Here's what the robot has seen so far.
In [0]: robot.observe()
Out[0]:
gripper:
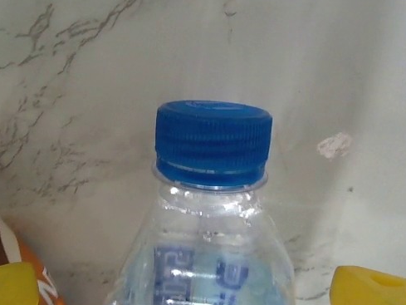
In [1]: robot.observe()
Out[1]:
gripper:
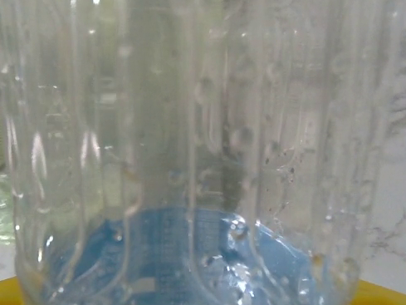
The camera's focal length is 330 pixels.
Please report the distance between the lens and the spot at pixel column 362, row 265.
32.2 centimetres.
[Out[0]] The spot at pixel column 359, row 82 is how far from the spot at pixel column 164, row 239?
8.7 centimetres.
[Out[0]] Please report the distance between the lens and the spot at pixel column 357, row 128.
12.1 centimetres.
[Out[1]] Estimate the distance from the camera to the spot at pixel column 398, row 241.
32.0 centimetres.
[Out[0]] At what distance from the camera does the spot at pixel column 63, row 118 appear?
12.1 centimetres.
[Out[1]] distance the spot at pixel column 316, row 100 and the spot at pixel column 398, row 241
17.5 centimetres.
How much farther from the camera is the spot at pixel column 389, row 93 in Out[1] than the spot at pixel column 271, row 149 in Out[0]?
26.3 centimetres.
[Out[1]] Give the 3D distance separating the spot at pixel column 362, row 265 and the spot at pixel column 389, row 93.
19.7 centimetres.
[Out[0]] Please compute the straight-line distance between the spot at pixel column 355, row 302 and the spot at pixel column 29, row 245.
12.7 centimetres.
